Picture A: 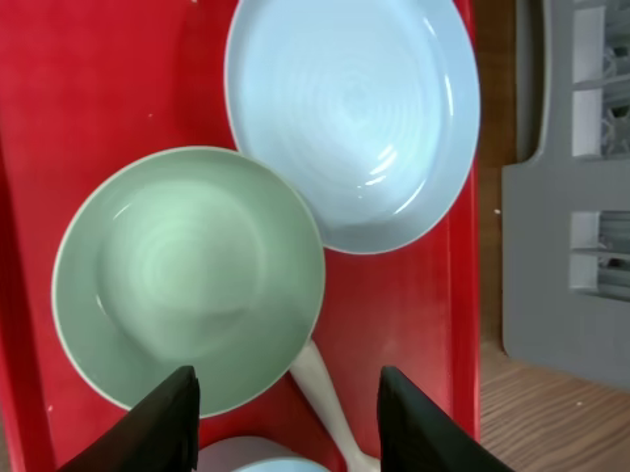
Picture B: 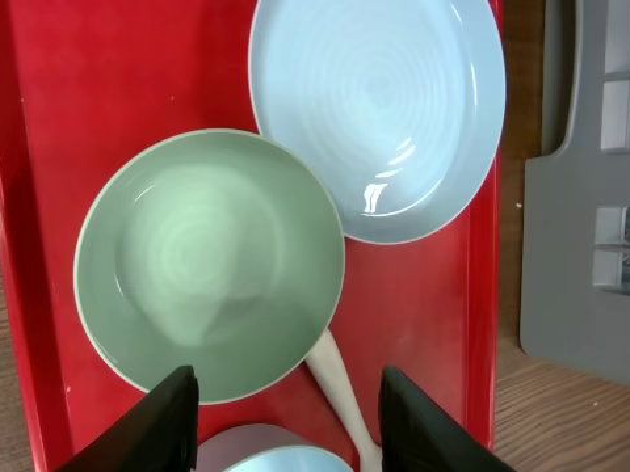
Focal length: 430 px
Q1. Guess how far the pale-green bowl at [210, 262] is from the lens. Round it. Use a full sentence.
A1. The pale-green bowl at [210, 262] appears at a camera distance of 9 inches.

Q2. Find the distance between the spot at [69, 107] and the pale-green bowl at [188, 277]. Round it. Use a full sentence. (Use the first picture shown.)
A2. The spot at [69, 107] and the pale-green bowl at [188, 277] are 4 inches apart.

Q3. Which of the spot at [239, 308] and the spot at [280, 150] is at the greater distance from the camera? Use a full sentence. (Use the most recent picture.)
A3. Of the two, the spot at [239, 308] and the spot at [280, 150], the farther is the spot at [239, 308].

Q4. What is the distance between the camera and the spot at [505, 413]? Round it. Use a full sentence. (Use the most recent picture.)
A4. Along the camera's viewing axis, the spot at [505, 413] is 15 inches out.

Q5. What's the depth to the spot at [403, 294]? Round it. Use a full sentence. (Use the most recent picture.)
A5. Seen from the camera, the spot at [403, 294] lies at a depth of 12 inches.

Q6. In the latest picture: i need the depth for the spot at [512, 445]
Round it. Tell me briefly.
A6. The spot at [512, 445] sits 15 inches from the camera.

